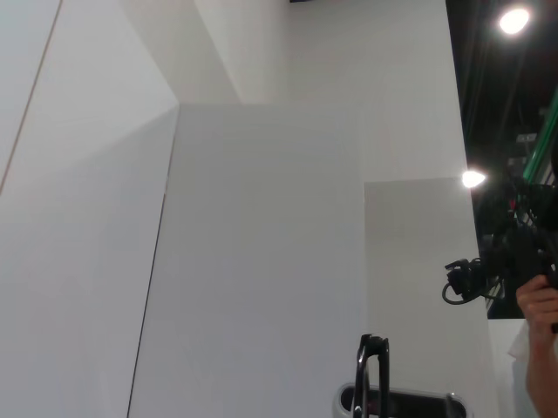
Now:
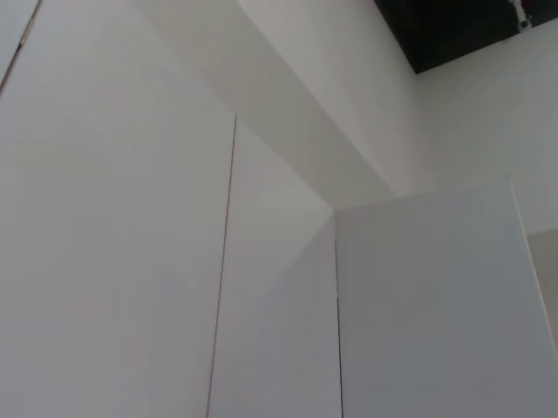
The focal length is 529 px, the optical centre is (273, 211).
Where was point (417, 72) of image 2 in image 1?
[291, 1]
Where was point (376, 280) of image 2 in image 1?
[209, 184]
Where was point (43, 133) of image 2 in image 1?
out of view
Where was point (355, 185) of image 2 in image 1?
[207, 88]
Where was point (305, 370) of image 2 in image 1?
[111, 261]
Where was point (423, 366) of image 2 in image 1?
[239, 275]
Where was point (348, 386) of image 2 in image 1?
[156, 287]
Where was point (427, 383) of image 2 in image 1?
[239, 293]
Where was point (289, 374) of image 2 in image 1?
[90, 260]
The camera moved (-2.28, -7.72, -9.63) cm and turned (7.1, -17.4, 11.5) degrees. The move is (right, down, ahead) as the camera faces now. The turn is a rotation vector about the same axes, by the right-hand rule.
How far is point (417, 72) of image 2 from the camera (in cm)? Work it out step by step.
Same point in image 1: (291, 1)
Lens distortion: small
With the camera's turn undone = (291, 1) rotated by (-7.1, 17.4, -11.5) degrees = (416, 50)
Shift in y = 50 - 72 = -22 px
Pixels from centre = 50 - 211 = -161 px
Depth = (focal length * move down - pixels from centre * move ahead) / shift = (529 * (-7.72) - (-161) * (-9.63)) / (-22) = (-4083.88 - 1550.43) / (-22) = -5634.31 / (-22) = 256.1 cm
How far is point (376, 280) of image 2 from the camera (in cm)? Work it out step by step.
Same point in image 1: (209, 184)
Lens distortion: small
With the camera's turn undone = (209, 184) rotated by (-7.1, 17.4, -11.5) degrees = (373, 247)
Shift in y = 247 - 280 = -33 px
Pixels from centre = 247 - 211 = 36 px
Depth = (focal length * move down - pixels from centre * move ahead) / shift = (529 * (-7.72) - 36 * (-9.63)) / (-33) = (-4083.88 - (-346.68)) / (-33) = -3737.2 / (-33) = 113.2 cm
